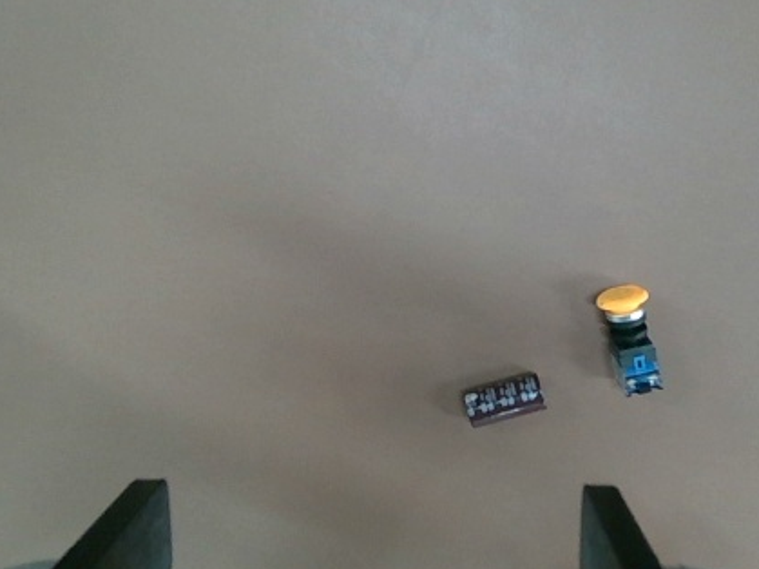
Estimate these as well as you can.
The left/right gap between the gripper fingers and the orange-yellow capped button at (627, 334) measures 17 centimeters right.
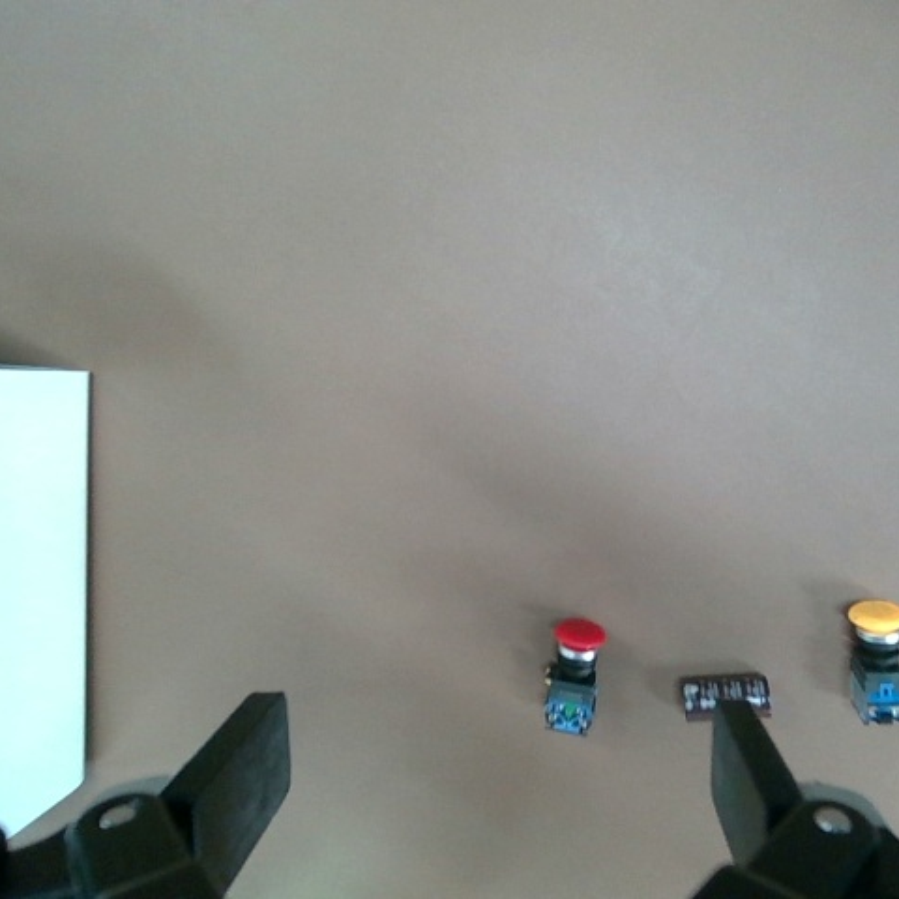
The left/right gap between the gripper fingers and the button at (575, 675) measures 3 centimeters right.
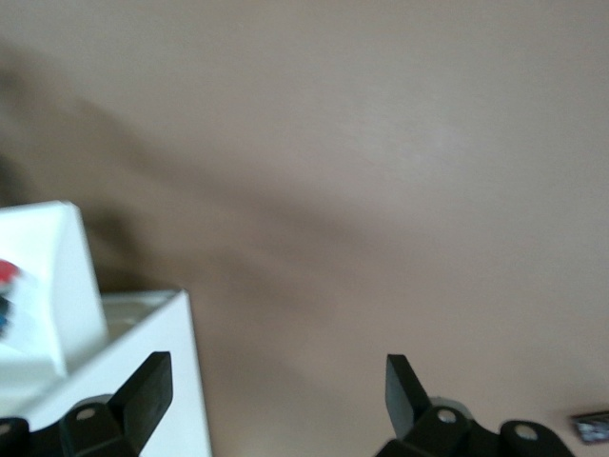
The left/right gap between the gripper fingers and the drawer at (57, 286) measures 20 centimeters left.
